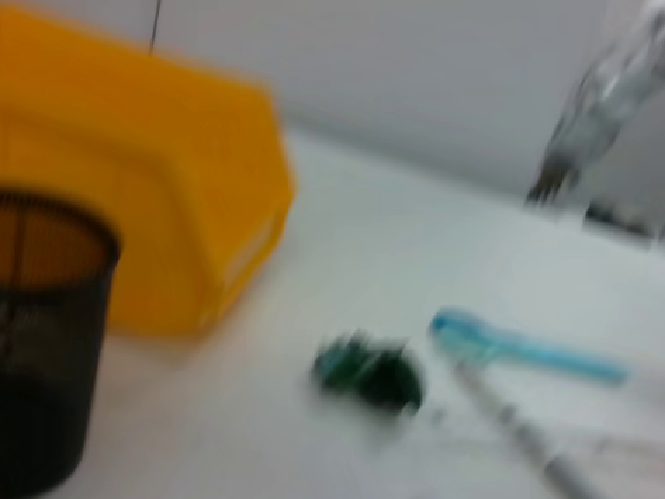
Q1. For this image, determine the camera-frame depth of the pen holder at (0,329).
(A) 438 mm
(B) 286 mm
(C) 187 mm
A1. (B) 286 mm

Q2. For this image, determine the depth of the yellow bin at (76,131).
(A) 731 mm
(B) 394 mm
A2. (B) 394 mm

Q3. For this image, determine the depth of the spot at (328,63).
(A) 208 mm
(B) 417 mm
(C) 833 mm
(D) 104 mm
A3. (C) 833 mm

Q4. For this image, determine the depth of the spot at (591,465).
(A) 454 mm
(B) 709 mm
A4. (A) 454 mm

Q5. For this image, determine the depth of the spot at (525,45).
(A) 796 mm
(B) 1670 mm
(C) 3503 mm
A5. (A) 796 mm

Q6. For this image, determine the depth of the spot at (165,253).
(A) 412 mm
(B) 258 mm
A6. (A) 412 mm

